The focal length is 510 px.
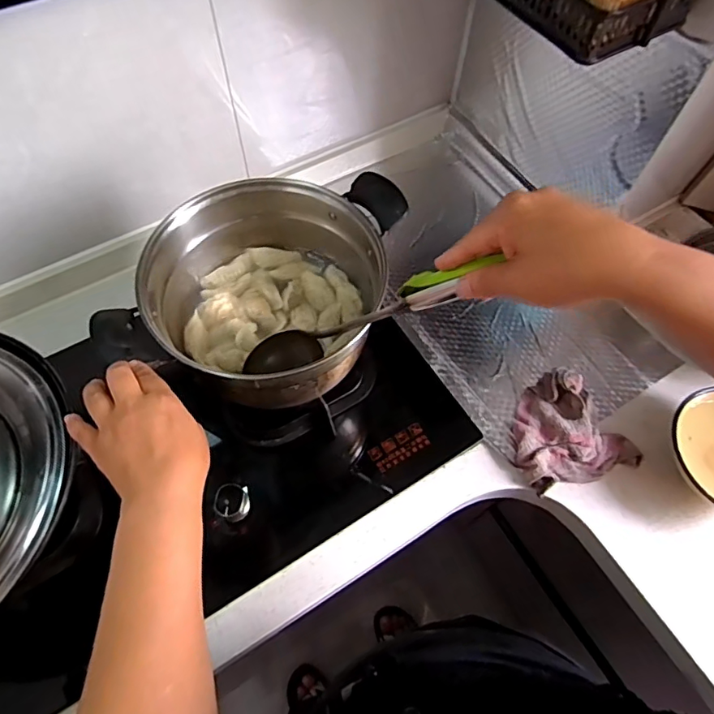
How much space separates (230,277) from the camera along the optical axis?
2.253 feet

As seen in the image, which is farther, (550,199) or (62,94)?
(62,94)

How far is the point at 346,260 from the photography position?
0.702 metres

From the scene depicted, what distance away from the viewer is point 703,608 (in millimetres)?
638

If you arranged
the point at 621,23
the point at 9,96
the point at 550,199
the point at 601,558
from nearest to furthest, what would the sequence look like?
the point at 550,199 → the point at 621,23 → the point at 9,96 → the point at 601,558

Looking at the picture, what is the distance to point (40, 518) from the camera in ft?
1.621

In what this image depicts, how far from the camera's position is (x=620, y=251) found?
11.25 inches

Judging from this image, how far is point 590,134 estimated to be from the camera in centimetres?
79.0

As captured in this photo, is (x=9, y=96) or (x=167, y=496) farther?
(x=9, y=96)

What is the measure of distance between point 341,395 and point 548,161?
56.4cm

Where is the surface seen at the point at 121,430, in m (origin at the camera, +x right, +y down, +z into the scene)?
(-0.185, 0.058, 0.399)

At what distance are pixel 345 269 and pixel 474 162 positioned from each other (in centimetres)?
49.9

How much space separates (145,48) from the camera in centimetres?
63.3

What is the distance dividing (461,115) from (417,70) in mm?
122

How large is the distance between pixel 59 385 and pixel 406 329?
48.9 cm

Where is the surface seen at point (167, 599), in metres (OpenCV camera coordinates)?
(-0.128, 0.163, 0.342)

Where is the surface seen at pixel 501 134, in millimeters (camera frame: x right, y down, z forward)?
(273, -423, 962)

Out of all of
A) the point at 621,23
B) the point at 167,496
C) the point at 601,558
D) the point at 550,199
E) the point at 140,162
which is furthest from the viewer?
the point at 140,162

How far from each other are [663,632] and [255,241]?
0.742m

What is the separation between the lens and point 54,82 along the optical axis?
612 millimetres

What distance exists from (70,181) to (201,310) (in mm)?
273

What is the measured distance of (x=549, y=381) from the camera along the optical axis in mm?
766
